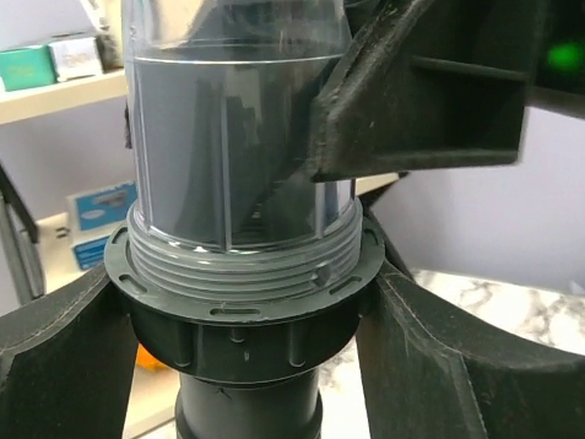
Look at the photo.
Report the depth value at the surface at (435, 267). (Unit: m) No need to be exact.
The surface at (435, 267) sits about 0.90 metres away.

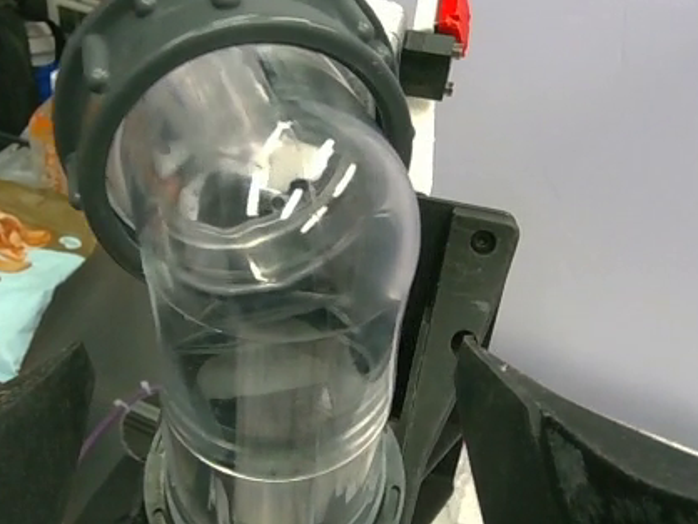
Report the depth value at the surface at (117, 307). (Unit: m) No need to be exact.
The surface at (117, 307) sits about 0.79 metres away.

